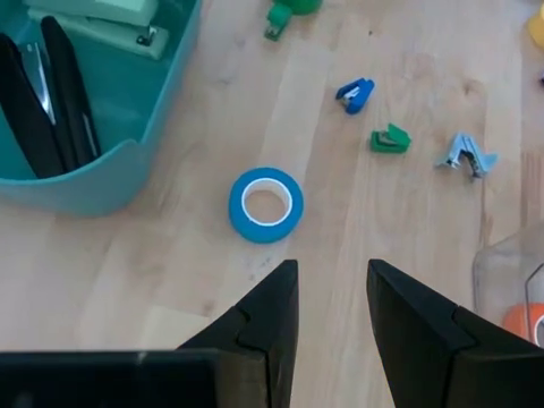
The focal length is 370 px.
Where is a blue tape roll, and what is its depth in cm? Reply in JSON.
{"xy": [268, 179], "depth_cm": 31.3}
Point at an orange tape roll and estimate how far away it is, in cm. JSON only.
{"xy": [537, 317], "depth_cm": 32.8}
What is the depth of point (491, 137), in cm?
41.0
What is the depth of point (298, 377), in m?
0.293
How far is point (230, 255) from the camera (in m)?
0.311
